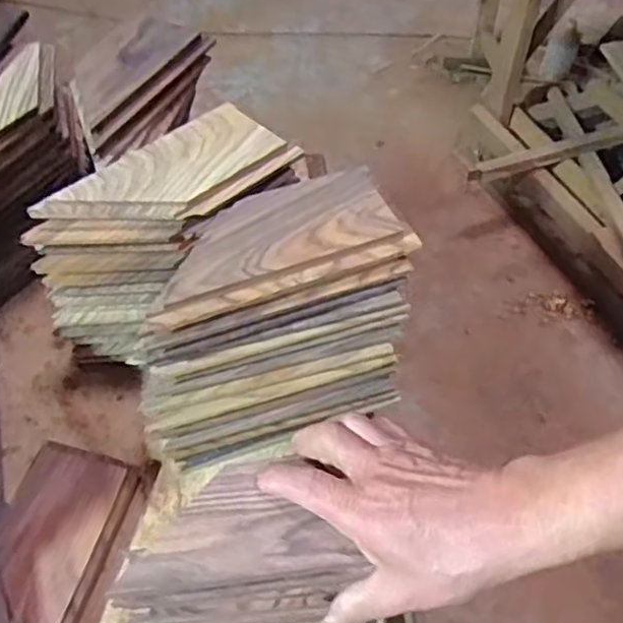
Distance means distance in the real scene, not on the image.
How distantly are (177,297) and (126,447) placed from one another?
0.195 meters

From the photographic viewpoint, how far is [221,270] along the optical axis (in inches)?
18.29

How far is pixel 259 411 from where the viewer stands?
0.551 meters

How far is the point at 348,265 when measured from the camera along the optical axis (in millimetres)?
480

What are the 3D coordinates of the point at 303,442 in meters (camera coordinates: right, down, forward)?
(-0.005, 0.082, 0.429)

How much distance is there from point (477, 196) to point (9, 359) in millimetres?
1519

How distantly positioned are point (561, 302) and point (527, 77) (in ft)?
3.387

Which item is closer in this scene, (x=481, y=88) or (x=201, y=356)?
(x=201, y=356)

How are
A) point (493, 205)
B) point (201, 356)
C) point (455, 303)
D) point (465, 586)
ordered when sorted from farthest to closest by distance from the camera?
point (493, 205) → point (455, 303) → point (201, 356) → point (465, 586)

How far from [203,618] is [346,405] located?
21.6cm

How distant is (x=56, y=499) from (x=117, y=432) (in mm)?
86

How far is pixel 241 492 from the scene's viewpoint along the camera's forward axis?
16.54 inches

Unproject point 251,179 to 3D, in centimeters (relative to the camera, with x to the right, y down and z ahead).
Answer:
(-4.7, -10.3, 53.3)

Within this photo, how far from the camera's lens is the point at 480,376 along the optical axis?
151.5cm

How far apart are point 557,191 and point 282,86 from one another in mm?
945

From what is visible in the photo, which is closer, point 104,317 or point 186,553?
point 186,553

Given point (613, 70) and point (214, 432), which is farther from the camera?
point (613, 70)

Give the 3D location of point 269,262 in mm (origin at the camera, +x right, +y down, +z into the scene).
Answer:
(-28, -33, 468)

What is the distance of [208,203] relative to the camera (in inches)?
20.22

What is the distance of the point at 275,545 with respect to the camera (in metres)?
0.398

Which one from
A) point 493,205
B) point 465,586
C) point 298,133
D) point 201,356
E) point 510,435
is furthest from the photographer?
point 298,133

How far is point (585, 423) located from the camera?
1424 mm

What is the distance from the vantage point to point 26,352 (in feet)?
2.082
